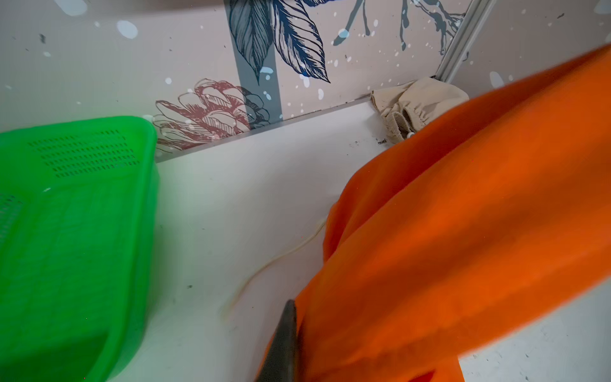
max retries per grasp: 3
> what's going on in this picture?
a bright orange cloth is being held up over a white surface, with a green plastic basket on the left, a beige fabric item at the back and a floral patterned wall behind.
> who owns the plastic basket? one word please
unknown
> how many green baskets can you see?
there's one green basket.
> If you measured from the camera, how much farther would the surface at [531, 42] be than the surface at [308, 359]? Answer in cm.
44.6 cm
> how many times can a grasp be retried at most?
3 retries
